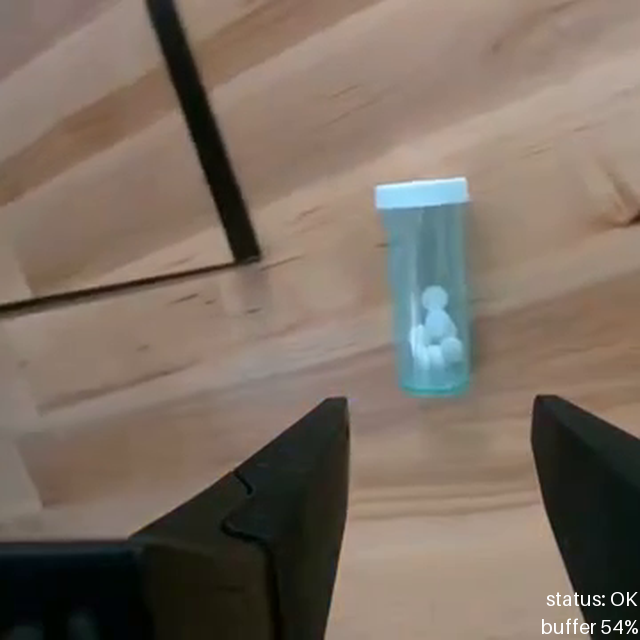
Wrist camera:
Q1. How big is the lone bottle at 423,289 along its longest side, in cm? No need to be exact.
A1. About 7 centimetres

